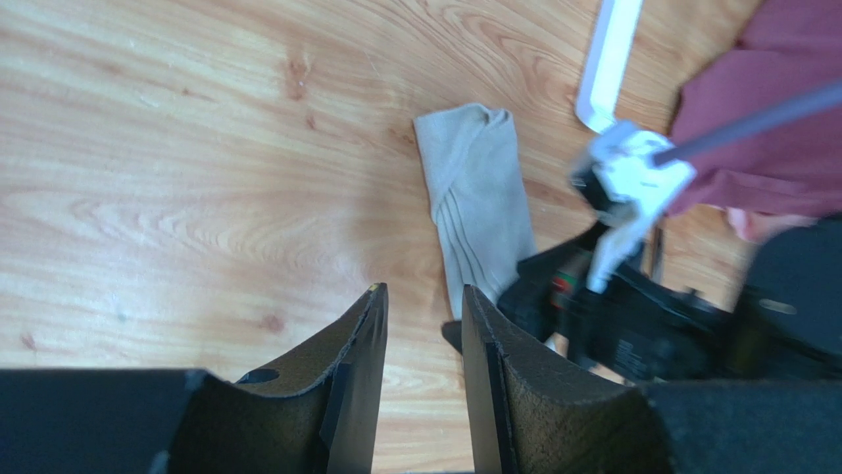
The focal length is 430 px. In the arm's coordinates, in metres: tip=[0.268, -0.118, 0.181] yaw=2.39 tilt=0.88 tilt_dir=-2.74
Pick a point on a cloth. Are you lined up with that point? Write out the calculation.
Cloth: pixel (466, 135)
Going straight down, the gripper lands at: (318, 246)
Gap right in the picture ≈ 0.117 m
Gap up in the picture ≈ 0.086 m
Picture right, in the arm's axes = (cos(yaw), sin(yaw)) = (cos(2.39), sin(2.39)) = (-0.731, 0.683)
Picture up, in the arm's axes = (-sin(yaw), cos(yaw)) = (-0.683, -0.731)
Move = gap right × picture right + gap up × picture up = 0.117 × (-0.731, 0.683) + 0.086 × (-0.683, -0.731) = (-0.144, 0.017) m
Target = tip + move = (0.268, -0.118) + (-0.144, 0.017) = (0.124, -0.101) m
Distance to move = √((-0.144)² + 0.017²) = 0.145 m
Lined up (within 0.02 m)? 0.145 ≥ 0.02, so no
